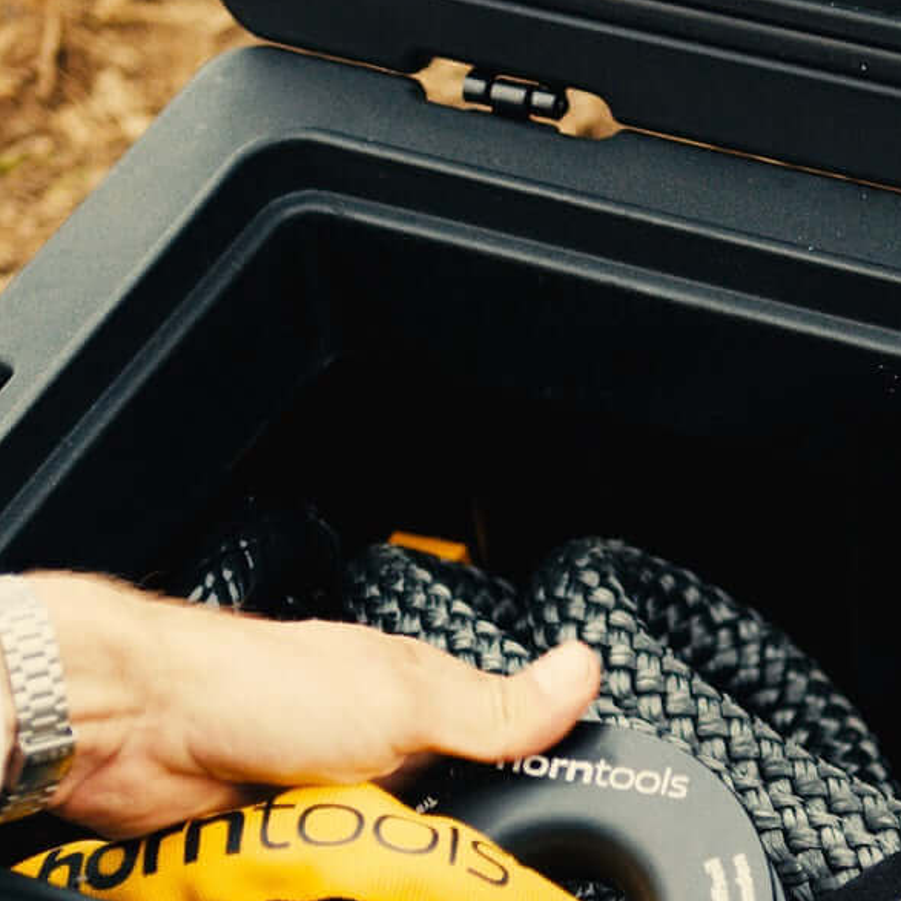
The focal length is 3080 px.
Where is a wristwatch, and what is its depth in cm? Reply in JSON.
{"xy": [26, 694], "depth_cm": 76.3}
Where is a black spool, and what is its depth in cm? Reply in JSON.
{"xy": [665, 884], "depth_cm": 81.5}
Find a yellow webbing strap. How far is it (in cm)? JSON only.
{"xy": [355, 869], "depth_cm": 78.3}
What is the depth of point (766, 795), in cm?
87.0
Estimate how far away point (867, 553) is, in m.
0.919
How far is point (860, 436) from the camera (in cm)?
88.9
